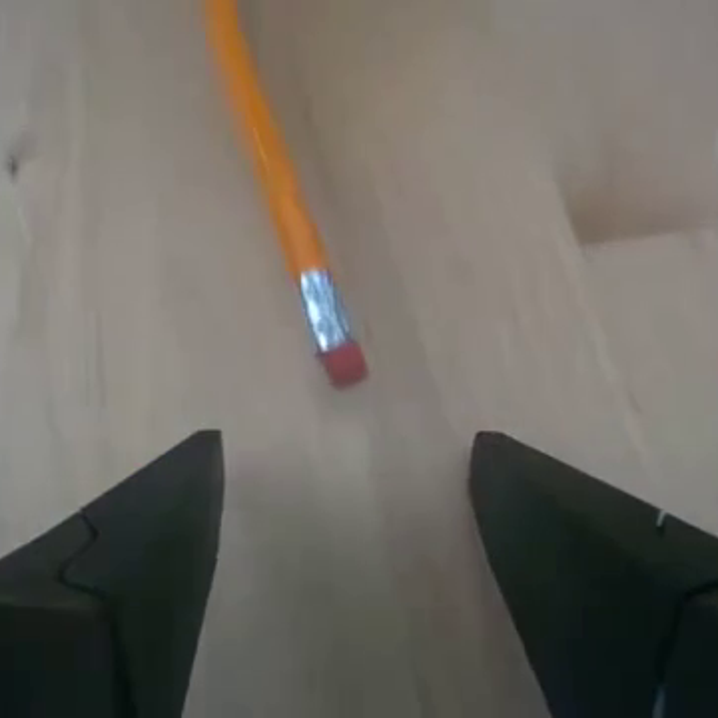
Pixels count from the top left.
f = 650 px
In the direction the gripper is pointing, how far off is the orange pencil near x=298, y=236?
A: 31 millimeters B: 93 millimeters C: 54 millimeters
A
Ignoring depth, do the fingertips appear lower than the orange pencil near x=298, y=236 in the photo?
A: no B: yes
B
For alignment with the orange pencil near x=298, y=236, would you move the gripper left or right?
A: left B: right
A
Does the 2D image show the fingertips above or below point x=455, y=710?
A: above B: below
A
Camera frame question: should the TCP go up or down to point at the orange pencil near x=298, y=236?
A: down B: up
B
